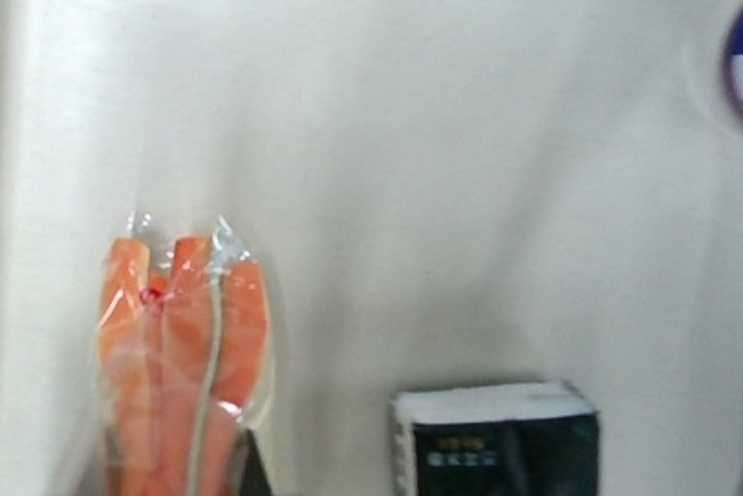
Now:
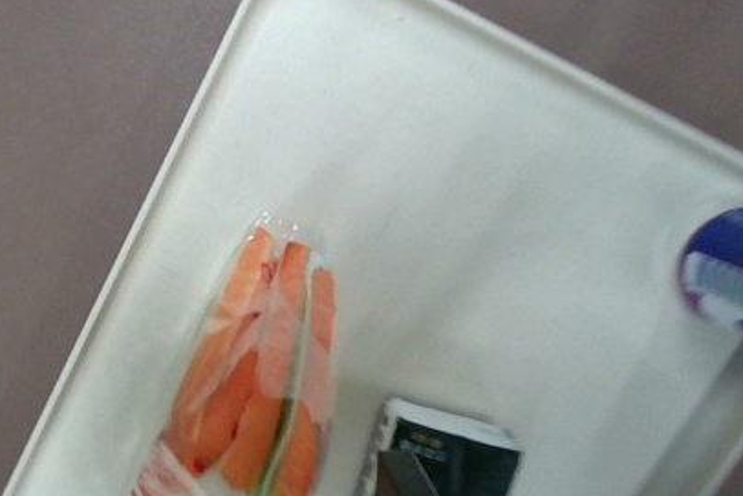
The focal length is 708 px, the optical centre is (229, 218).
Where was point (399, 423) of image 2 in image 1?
[417, 431]
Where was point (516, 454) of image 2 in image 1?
[592, 418]
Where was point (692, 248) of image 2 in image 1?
[736, 49]
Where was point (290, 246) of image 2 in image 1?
[179, 246]
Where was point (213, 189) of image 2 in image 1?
[57, 202]
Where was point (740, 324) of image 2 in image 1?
out of view
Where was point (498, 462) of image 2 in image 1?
[571, 437]
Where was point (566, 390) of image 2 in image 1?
[627, 301]
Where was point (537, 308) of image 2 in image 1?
[550, 207]
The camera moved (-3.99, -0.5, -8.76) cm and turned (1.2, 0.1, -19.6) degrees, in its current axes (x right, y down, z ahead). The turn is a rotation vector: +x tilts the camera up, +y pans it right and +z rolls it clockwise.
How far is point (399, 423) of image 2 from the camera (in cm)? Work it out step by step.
In image 1: (417, 431)
Lens distortion: small
Without the rotation = (417, 431) rotated by (-1.2, -0.1, 19.6) degrees = (332, 498)
Shift in y = 498 − 423 = 75 px
Pixels from centre = 498 − 218 = 280 px
Depth = (focal length × move down − pixels from centre × move ahead) ÷ shift = (708 × (-0.5) − 280 × (-8.76)) ÷ 75 = (-354 − (-2452.8)) ÷ 75 = 2098.8 ÷ 75 = 28.0 cm
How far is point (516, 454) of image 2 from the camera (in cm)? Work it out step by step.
In image 1: (592, 418)
Lens distortion: small
Without the rotation = (592, 418) rotated by (-1.2, -0.1, 19.6) degrees = (502, 545)
Shift in y = 545 − 454 = 91 px
Pixels from centre = 545 − 218 = 327 px
Depth = (focal length × move down − pixels from centre × move ahead) ÷ shift = (708 × (-0.5) − 327 × (-8.76)) ÷ 91 = (-354 − (-2864.52)) ÷ 91 = 2510.52 ÷ 91 = 27.6 cm
